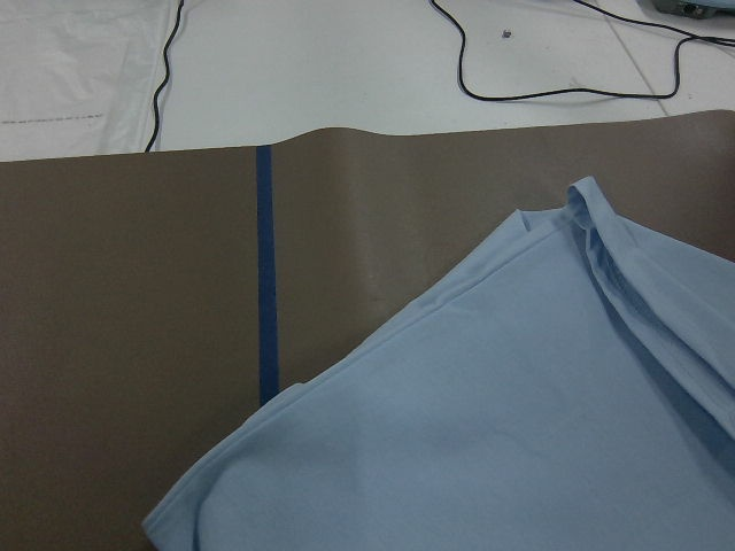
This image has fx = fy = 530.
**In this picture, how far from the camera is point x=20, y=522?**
23.8 centimeters

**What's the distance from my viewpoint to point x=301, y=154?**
36.6 centimeters

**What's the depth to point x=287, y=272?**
31.5 centimeters

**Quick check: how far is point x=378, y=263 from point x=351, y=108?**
28.9 centimeters

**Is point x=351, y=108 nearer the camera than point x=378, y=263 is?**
No

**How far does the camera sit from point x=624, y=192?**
35.8 centimeters

